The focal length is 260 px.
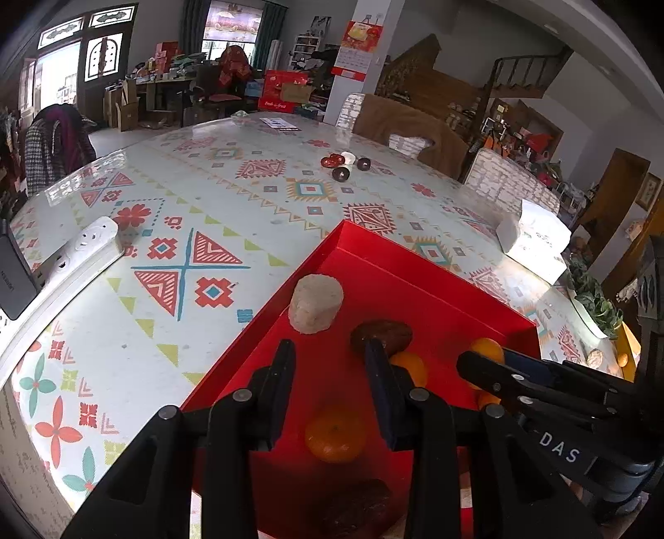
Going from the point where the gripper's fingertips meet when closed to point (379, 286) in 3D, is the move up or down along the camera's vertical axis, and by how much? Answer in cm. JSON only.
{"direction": "up", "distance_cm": 2.9}

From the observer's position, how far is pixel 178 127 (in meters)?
2.487

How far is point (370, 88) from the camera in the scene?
2033 millimetres

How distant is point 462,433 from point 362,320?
0.447ft

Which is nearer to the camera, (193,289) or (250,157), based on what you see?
(193,289)

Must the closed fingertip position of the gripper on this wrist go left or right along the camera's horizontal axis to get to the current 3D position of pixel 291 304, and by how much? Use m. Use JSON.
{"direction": "left", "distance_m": 0.027}

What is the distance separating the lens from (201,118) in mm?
2394

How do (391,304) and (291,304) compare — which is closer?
(291,304)

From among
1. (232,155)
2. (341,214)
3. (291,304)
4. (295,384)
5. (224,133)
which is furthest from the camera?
(224,133)

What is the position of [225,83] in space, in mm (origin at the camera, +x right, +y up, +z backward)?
(-1338, 2473, -2301)

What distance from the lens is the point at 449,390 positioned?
0.168 metres

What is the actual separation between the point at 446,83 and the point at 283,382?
4492mm

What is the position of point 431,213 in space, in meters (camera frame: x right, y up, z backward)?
(0.162, 0.106, -0.381)

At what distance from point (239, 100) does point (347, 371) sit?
11.161ft

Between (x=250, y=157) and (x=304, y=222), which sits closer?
(x=304, y=222)

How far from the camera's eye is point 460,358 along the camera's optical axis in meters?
0.144

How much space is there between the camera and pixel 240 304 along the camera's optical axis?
18.3 cm

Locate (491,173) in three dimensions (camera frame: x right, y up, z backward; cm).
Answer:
(55.4, 36.8, -70.3)

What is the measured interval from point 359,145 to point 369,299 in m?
0.493

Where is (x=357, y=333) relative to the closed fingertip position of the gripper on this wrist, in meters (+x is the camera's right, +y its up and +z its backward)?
(0.017, 0.000, -0.030)

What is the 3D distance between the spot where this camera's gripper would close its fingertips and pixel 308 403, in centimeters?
4.5

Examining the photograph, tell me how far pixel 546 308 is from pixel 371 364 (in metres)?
0.373

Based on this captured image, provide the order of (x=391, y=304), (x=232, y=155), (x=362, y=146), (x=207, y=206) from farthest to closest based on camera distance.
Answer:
(x=362, y=146), (x=232, y=155), (x=207, y=206), (x=391, y=304)

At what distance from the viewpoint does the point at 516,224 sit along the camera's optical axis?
0.345 m

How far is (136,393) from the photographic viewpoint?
0.114 metres

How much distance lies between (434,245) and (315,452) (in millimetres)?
282

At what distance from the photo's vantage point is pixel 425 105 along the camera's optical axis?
2842mm
